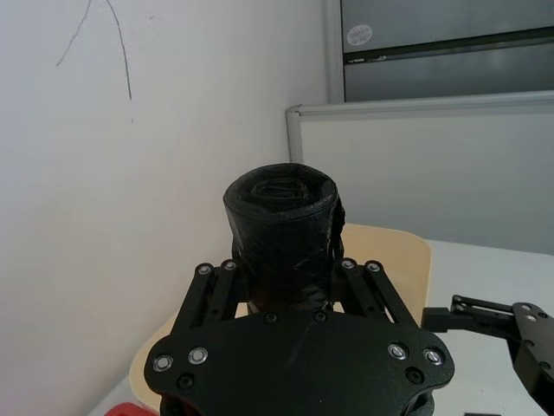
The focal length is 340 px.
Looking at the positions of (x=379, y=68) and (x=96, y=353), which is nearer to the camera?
(x=96, y=353)

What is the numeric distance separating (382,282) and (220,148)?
455 mm

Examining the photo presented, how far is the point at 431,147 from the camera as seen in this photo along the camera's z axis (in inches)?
26.80

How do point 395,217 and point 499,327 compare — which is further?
point 395,217

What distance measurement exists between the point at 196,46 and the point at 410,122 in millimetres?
434

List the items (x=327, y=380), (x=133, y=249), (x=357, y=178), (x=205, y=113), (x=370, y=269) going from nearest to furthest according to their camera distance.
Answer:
(x=327, y=380) → (x=370, y=269) → (x=133, y=249) → (x=205, y=113) → (x=357, y=178)

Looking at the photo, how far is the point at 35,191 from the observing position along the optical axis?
32.2 cm

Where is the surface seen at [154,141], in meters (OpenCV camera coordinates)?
(-0.155, -0.086, 0.434)

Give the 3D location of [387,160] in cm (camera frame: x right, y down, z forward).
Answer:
(23.7, -10.3, 72.7)

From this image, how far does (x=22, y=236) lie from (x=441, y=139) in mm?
682

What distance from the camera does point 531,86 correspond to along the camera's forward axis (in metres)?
0.770

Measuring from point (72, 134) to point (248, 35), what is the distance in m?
0.371

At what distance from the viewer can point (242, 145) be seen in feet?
2.034

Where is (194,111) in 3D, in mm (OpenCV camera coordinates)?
(-118, -141, 492)

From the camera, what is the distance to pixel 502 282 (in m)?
0.545

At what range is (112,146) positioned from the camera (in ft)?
1.254

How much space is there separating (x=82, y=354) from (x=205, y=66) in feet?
1.342

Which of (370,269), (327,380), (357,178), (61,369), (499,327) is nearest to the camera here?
(327,380)

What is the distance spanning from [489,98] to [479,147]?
3.67 inches

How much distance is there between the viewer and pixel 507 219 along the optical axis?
679 millimetres

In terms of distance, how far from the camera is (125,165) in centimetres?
40.4

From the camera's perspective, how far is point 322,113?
745 mm

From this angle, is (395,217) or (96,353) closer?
(96,353)
